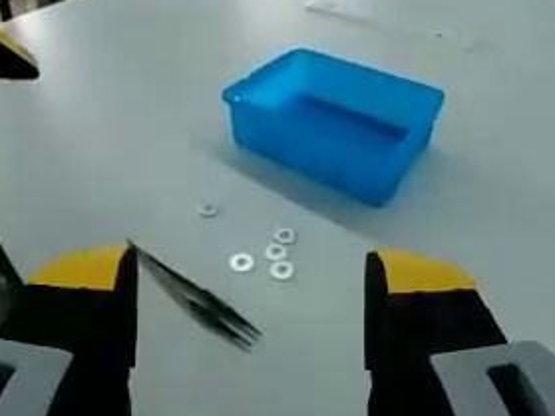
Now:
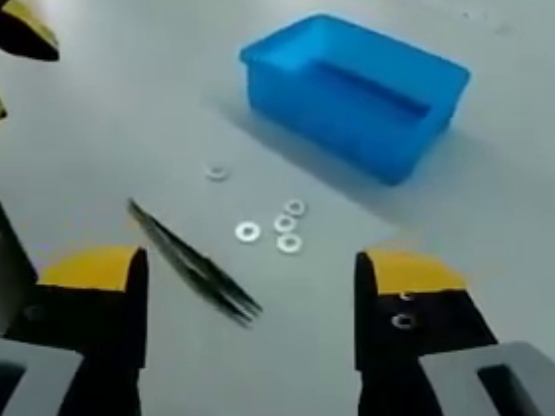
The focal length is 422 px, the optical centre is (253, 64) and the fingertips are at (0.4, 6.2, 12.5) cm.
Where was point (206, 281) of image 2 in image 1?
[205, 309]
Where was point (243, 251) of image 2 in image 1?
[239, 281]
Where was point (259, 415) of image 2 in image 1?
out of view
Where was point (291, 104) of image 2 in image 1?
[276, 139]
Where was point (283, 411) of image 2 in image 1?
out of view
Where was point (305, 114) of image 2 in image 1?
[290, 148]
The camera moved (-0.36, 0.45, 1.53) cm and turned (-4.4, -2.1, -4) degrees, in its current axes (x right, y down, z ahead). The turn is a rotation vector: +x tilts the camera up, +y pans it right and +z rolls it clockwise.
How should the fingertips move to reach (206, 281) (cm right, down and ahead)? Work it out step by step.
In image 1: (205, 309)
Lens distortion: too large to triangulate
Depth ≈ 22.7 cm
Right of the camera ≈ -2.8 cm
Down from the camera ≈ 12.9 cm
From the fingertips = (right, down, depth) − fingertips = (-2.8, 12.9, 22.7) − (0.4, 6.2, 12.5) = (-3.2, 6.7, 10.2) cm
If I closed now, would that point be between the fingertips? no
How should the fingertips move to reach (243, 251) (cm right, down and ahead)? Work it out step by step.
In image 1: (239, 281)
Lens distortion: too large to triangulate
Depth ≈ 24.6 cm
Right of the camera ≈ -0.6 cm
Down from the camera ≈ 11.8 cm
From the fingertips = (right, down, depth) − fingertips = (-0.6, 11.8, 24.6) − (0.4, 6.2, 12.5) = (-1.0, 5.6, 12.1) cm
If I closed now, would that point be between the fingertips? no
